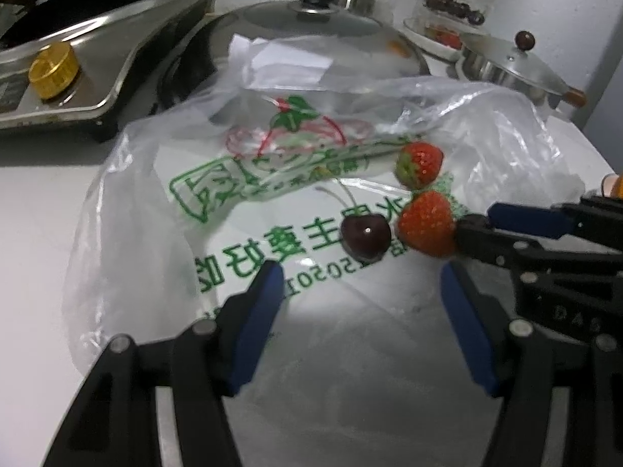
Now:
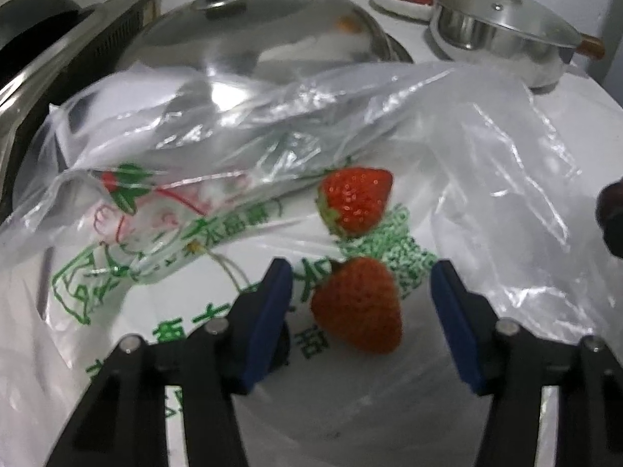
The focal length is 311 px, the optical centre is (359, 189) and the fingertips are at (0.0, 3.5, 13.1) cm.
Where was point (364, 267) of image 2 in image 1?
[434, 197]
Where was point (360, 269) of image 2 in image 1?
[431, 198]
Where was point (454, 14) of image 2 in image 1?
[478, 58]
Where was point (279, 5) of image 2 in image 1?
[357, 24]
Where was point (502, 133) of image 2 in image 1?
[516, 132]
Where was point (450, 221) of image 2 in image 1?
[478, 188]
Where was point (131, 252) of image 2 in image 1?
[262, 168]
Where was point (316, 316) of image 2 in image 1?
[401, 229]
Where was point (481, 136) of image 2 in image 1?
[504, 132]
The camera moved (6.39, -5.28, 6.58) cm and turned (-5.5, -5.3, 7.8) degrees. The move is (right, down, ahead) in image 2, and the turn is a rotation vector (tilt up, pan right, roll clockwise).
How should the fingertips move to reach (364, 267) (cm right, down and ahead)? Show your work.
In image 1: (434, 197)
Lens distortion: small
With the camera's turn undone = (434, 197) rotated by (5.5, 5.3, -7.8) degrees = (464, 154)
Disparity in y = 154 - 267 = -113 px
Pixels from centre = 154 - 189 = -35 px
Depth = (focal length * move down - pixels from centre * move ahead) / disparity = (311 * (-5.28) - (-35) * 6.58) / (-113) = (-1642.08 - (-230.3)) / (-113) = -1411.78 / (-113) = 12.5 cm
Right of the camera = (x - centre x) * depth / focal length = (364 - 359) * 12.5 / 311 = 0.2 cm
Down from the camera = (y - centre y) * depth / focal length = (267 - 189) * 12.5 / 311 = 3.1 cm
From the fingertips = (right, down, depth) - fingertips = (0.2, 3.1, 12.5) - (0.0, 3.5, 13.1) = (0.2, -0.4, -0.6) cm
Between the fingers? yes
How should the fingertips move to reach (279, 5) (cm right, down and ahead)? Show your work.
In image 1: (357, 24)
Lens distortion: too large to triangulate
Depth ≈ 21.1 cm
Right of the camera ≈ -6.4 cm
Down from the camera ≈ -14.8 cm
From the fingertips = (right, down, depth) - fingertips = (-6.4, -14.8, 21.1) - (0.0, 3.5, 13.1) = (-6.4, -18.3, 8.0) cm
Between the fingers? no
